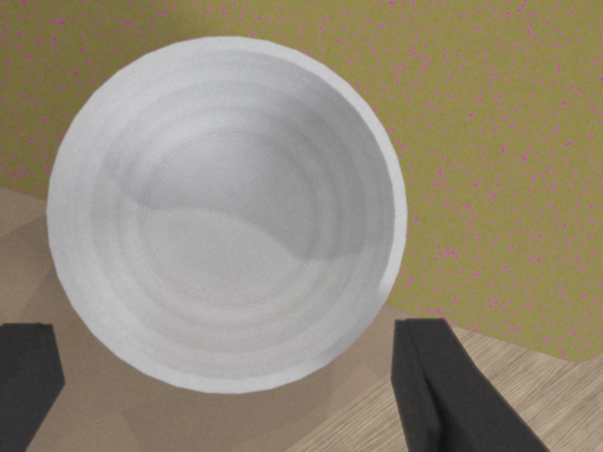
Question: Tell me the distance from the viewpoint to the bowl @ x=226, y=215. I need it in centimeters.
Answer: Roughly 14.5 cm

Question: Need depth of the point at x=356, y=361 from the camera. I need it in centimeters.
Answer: Roughly 15.4 cm

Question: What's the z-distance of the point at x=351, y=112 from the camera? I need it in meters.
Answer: Roughly 0.131 m

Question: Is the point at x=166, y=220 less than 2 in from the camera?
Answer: No

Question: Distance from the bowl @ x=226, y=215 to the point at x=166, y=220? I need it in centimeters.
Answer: Roughly 1.6 cm

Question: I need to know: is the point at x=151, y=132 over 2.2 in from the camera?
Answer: Yes

